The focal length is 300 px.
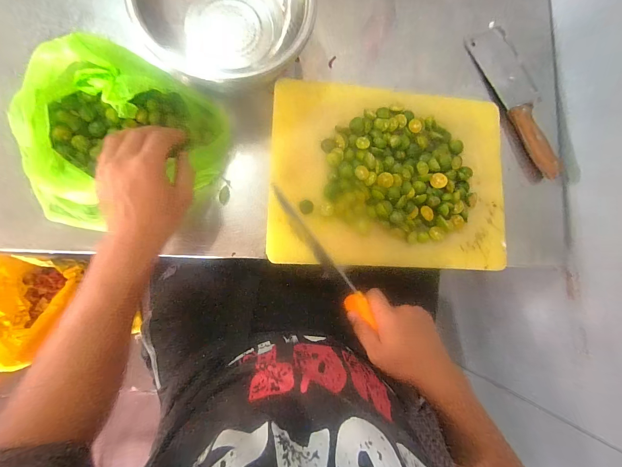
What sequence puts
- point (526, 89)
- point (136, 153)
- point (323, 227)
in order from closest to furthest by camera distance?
point (136, 153) → point (323, 227) → point (526, 89)

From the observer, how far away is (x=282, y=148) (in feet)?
1.560

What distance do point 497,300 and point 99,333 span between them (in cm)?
79.8

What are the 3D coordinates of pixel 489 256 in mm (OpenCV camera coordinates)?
(293, 37, 486)

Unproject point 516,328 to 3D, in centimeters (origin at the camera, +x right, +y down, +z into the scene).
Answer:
(47.1, 21.8, 67.8)

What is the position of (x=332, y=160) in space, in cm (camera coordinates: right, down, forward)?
(3.4, -11.8, 47.5)

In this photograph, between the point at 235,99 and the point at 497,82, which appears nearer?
the point at 235,99

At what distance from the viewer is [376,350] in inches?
14.56

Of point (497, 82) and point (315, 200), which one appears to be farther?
point (497, 82)

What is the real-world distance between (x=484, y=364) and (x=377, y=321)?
580 mm

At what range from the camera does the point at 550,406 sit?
607 millimetres

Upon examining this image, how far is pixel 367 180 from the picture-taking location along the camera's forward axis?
0.467m

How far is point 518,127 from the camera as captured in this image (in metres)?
0.529

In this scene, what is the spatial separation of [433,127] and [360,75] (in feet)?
0.533

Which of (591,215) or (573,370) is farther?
(573,370)

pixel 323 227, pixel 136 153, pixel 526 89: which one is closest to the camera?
pixel 136 153

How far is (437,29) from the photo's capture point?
0.545m

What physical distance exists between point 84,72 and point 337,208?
389 millimetres

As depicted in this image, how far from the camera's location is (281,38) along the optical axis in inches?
18.03

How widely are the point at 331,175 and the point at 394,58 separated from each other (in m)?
0.270

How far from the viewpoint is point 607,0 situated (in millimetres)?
507

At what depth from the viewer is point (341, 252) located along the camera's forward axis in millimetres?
468

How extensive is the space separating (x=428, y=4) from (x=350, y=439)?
69.7 cm
